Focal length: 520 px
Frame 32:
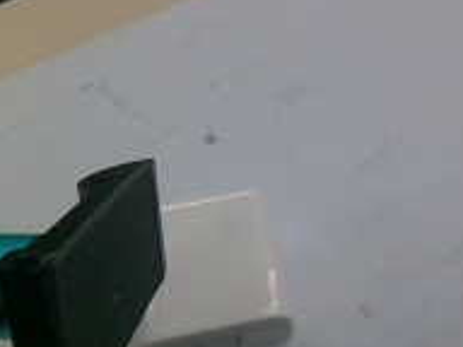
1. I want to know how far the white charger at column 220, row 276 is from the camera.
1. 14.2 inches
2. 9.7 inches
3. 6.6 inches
3.
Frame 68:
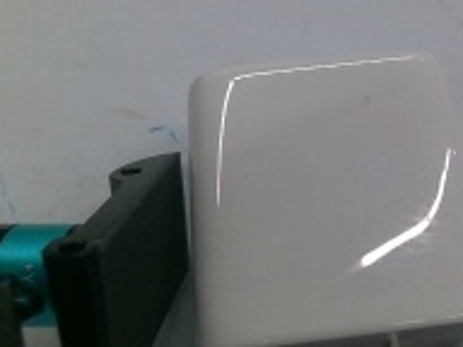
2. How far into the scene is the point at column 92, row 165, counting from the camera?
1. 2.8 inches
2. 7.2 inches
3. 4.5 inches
3.
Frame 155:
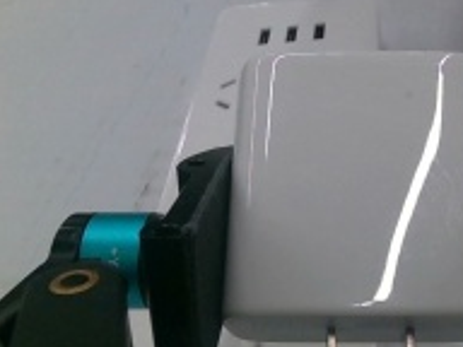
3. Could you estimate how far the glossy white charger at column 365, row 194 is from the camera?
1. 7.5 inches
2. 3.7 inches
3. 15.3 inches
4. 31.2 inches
2.
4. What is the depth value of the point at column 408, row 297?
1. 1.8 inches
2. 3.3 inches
2.
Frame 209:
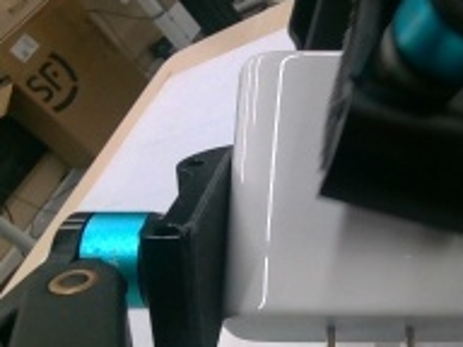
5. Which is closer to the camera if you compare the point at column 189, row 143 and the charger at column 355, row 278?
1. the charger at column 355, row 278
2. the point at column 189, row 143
1.
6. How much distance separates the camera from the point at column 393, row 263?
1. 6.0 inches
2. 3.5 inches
2.
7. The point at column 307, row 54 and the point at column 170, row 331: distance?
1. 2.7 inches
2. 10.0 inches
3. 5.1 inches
1.
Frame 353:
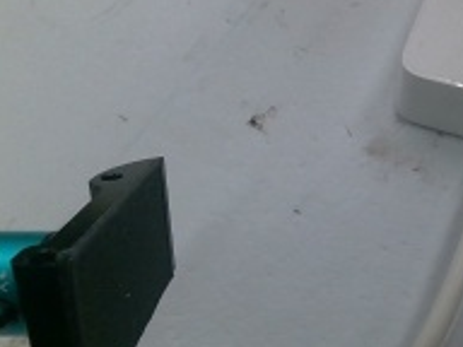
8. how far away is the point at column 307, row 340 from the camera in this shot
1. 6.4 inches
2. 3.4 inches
1.
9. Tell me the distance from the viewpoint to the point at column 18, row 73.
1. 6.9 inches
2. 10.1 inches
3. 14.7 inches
2.
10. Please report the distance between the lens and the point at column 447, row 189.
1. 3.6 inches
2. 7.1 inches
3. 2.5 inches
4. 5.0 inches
2.
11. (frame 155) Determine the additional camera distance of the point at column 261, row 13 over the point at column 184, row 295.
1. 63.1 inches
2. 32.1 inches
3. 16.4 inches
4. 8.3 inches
4.
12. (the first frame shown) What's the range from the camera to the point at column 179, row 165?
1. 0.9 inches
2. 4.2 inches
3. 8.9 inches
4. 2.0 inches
3.
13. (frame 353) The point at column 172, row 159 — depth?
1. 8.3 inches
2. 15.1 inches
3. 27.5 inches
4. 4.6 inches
1.
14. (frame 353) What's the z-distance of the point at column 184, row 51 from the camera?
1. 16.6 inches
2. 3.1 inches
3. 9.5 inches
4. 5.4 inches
3.
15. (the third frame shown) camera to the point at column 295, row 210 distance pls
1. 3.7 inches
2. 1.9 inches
1.
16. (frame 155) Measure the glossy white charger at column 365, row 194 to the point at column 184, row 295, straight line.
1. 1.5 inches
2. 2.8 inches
1.
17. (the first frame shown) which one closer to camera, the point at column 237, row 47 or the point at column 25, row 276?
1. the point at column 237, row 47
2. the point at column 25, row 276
2.
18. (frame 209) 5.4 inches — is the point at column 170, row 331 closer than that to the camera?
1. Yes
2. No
1.
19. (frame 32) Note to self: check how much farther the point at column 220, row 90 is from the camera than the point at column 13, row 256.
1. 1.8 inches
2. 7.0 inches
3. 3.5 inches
2.
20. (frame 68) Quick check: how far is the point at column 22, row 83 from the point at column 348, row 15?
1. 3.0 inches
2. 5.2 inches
1.
